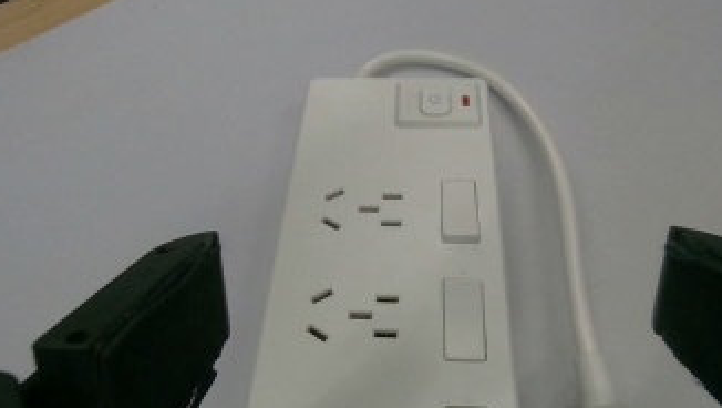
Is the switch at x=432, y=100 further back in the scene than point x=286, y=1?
No
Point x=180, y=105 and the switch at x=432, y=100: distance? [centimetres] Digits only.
14.1
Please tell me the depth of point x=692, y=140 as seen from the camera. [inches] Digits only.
9.0
